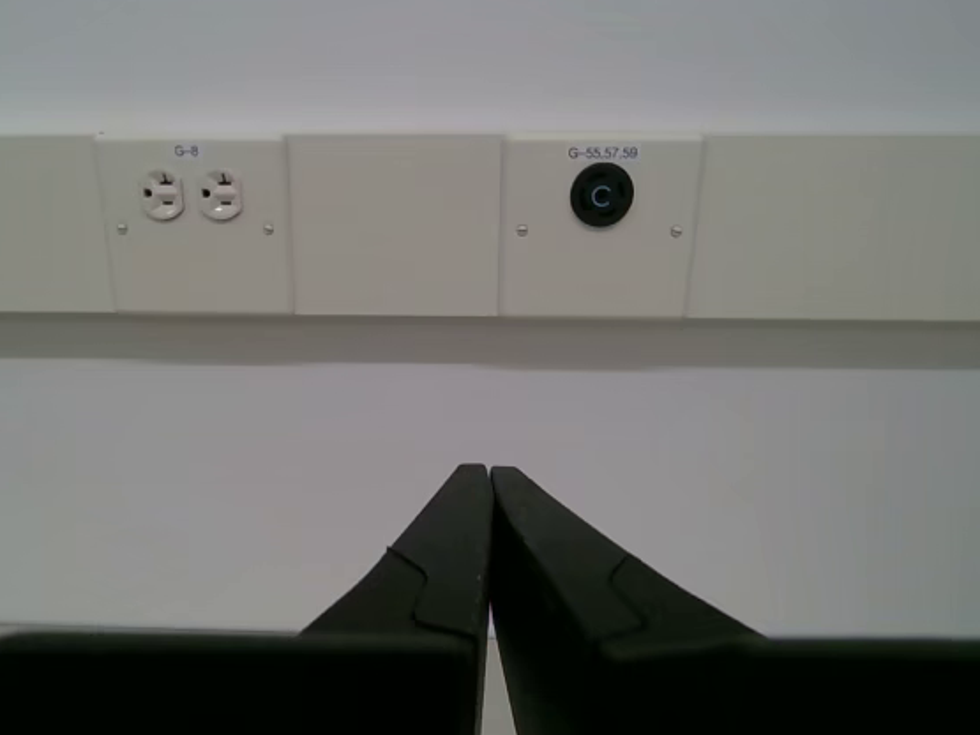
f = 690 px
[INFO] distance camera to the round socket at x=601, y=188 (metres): 0.419
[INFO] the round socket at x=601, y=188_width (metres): 0.038
